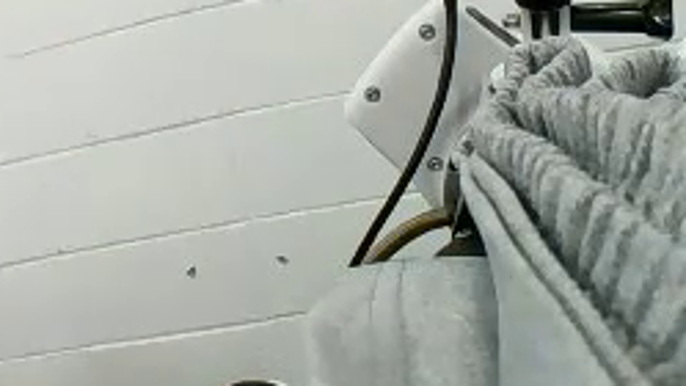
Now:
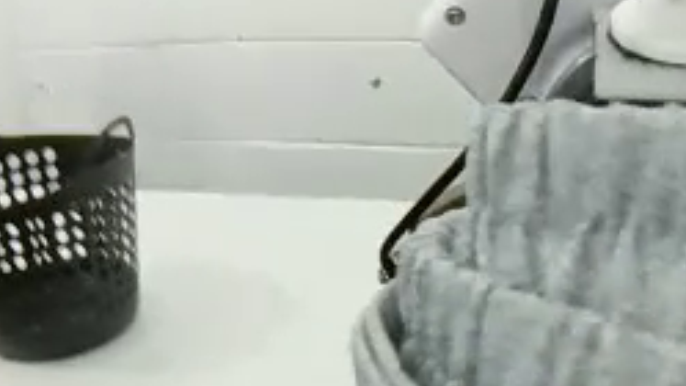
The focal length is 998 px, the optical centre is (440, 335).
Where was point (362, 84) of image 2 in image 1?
[176, 275]
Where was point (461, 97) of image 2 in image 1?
[268, 271]
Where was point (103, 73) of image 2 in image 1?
out of view
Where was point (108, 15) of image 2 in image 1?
out of view
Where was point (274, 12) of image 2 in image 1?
[81, 224]
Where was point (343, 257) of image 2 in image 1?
out of view
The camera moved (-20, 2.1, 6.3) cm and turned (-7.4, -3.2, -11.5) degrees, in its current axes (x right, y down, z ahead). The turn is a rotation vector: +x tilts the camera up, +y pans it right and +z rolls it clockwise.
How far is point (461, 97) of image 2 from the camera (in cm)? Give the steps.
In image 1: (268, 271)
Lens distortion: small
With the camera's turn undone = (268, 271) rotated by (7.4, 3.2, 11.5) degrees = (351, 114)
Disparity in x = 351 - 461 = -110 px
Pixels from centre = 351 - 440 = -89 px
Depth = (focal length * move right - pixels from centre * move ahead) / disparity = (998 * (-20) - (-89) * 6.3) / (-110) = (-19960 - (-560.7)) / (-110) = -19399.3 / (-110) = 176.4 cm
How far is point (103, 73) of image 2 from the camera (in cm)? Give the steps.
In image 1: out of view, so can't triangulate
Estimated depth ≈ 181.8 cm
